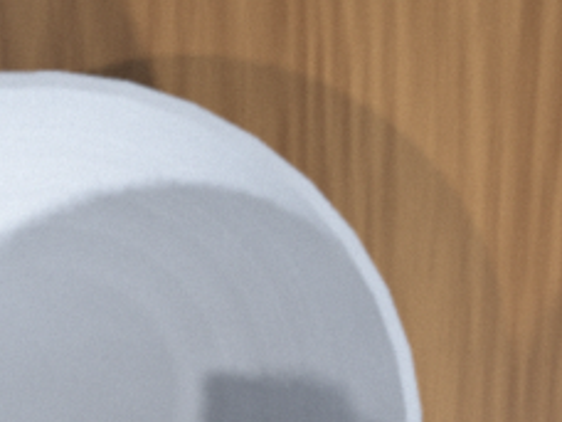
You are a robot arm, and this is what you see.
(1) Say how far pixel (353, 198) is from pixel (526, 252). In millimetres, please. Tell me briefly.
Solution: The actual distance between pixel (353, 198) and pixel (526, 252) is close to 48 millimetres.
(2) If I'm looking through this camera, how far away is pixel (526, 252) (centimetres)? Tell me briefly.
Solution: The distance between the lens and pixel (526, 252) is 30.1 centimetres.
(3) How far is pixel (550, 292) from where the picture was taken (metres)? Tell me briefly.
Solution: Measured from the camera, pixel (550, 292) is 0.303 metres away.
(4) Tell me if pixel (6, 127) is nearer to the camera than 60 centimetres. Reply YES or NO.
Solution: YES
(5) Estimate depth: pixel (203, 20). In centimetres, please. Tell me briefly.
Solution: Seen from the camera, pixel (203, 20) lies at a depth of 28.2 centimetres.
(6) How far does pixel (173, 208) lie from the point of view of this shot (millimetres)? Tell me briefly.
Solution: The range from the camera to pixel (173, 208) is 267 millimetres.
